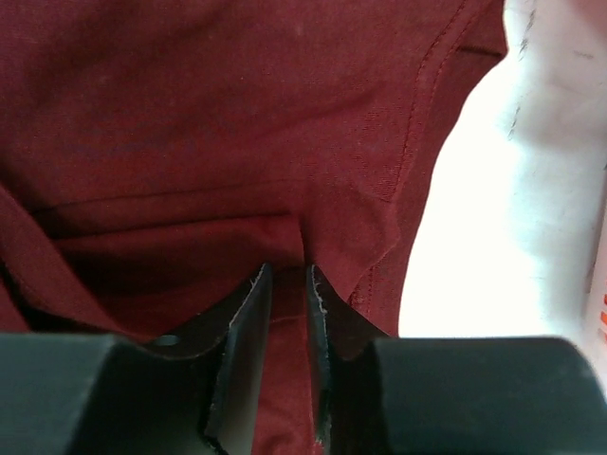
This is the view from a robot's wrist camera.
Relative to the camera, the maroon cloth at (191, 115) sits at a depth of 12.8 centimetres.
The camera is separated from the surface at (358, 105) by 13.8 centimetres.
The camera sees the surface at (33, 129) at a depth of 11.6 centimetres.
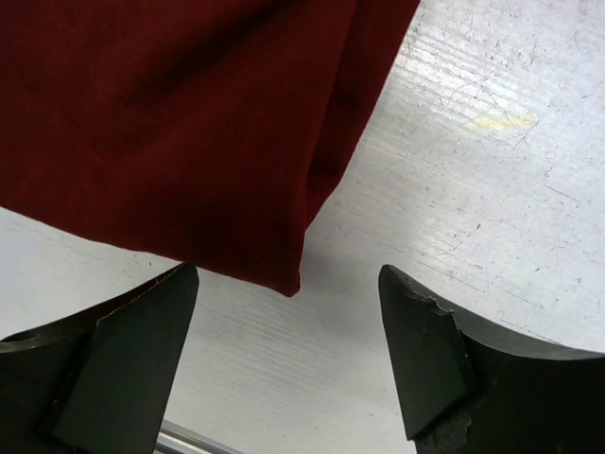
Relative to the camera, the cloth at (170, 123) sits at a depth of 15.3 centimetres.
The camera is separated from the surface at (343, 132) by 15.3 centimetres.
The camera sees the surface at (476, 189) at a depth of 15.8 centimetres.
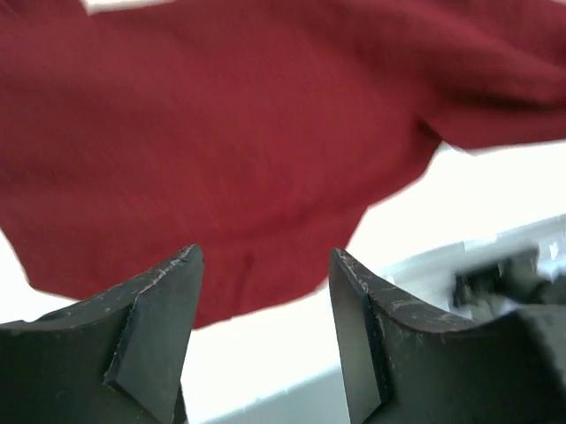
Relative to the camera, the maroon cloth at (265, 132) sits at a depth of 30.6 centimetres.
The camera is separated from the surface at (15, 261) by 24.8 centimetres.
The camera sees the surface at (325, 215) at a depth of 36.3 centimetres.
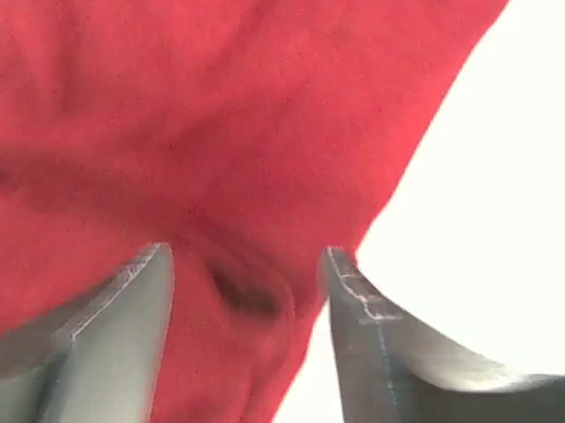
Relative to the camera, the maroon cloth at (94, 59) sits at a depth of 22.7 centimetres.
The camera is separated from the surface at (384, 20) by 23.3 centimetres.
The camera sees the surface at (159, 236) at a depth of 23.9 centimetres.
